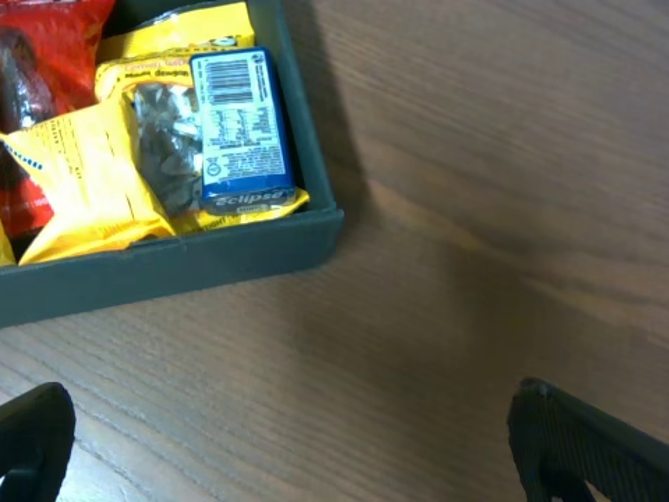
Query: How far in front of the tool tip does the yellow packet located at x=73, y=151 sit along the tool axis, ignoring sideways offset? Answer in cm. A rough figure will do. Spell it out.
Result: ten centimetres
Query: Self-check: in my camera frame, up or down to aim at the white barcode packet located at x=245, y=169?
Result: up
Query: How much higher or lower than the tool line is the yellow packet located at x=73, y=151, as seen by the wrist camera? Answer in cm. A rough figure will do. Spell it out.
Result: three centimetres up
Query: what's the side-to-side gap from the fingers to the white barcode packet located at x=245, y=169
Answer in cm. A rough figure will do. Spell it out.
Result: two centimetres left
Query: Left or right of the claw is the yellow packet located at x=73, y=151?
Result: left
